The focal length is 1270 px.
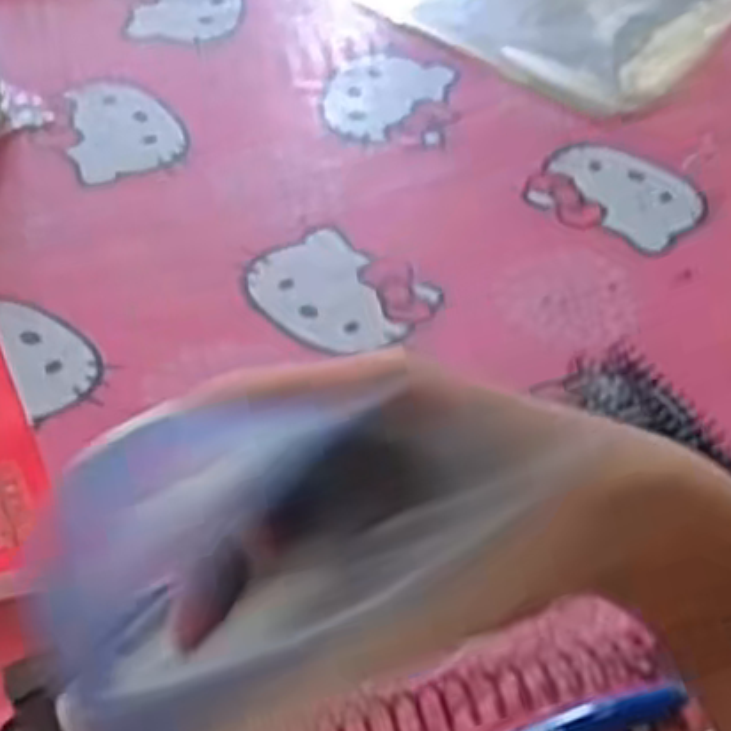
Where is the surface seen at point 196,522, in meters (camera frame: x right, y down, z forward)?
(-0.031, 0.029, 0.230)

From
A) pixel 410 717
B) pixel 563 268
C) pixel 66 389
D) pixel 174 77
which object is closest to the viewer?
pixel 410 717

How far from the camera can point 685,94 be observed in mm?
712

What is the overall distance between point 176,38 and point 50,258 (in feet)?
0.622

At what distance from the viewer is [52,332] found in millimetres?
547

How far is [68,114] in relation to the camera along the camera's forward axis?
649mm

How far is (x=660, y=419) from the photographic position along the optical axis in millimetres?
543

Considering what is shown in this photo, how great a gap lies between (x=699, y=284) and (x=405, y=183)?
0.494ft

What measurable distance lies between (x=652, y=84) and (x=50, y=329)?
1.199 ft

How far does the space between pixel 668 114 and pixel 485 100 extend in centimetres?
10.0

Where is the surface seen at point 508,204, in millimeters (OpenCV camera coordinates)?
(70, -79, 637)

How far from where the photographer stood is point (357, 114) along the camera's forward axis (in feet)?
2.227

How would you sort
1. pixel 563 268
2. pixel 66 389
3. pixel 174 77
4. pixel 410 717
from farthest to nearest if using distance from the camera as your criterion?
1. pixel 174 77
2. pixel 563 268
3. pixel 66 389
4. pixel 410 717

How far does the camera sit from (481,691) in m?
0.485

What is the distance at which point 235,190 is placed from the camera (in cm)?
62.9

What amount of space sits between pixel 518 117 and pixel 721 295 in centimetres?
15.4

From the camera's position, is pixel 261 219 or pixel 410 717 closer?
pixel 410 717

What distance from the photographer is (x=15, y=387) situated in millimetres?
507

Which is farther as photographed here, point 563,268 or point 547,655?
point 563,268

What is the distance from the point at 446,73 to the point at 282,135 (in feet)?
0.336

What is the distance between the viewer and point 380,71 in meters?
0.702

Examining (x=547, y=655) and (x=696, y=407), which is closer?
(x=547, y=655)

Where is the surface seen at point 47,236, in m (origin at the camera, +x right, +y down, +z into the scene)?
(-0.149, -0.060, 0.588)
